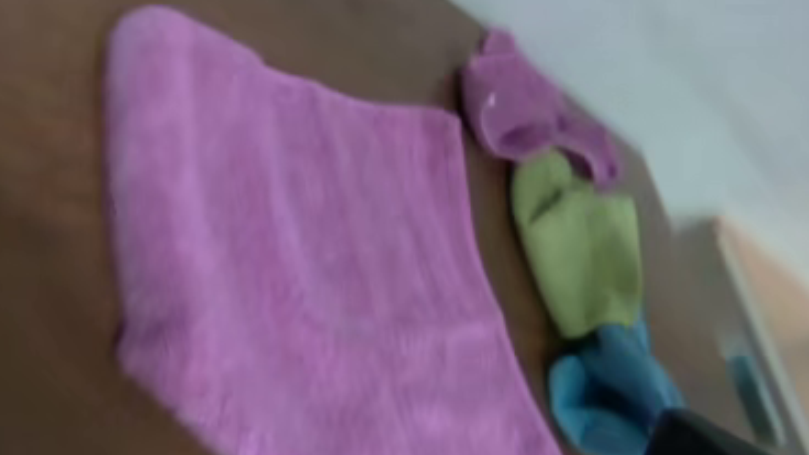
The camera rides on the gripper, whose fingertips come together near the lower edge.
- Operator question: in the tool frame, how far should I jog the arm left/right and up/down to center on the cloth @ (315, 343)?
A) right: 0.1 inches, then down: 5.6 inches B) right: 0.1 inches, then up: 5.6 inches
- A
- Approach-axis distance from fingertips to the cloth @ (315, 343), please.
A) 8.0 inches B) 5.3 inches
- A
